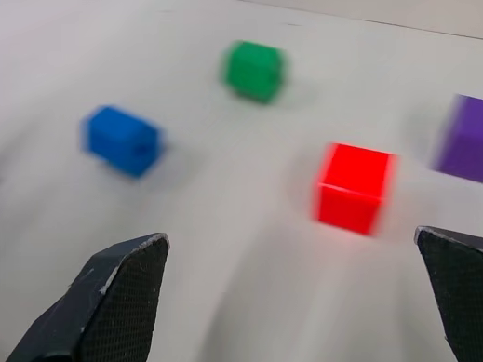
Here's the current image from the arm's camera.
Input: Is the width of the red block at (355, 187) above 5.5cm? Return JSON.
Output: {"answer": false}
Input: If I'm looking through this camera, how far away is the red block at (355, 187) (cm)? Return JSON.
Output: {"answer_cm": 15.5}
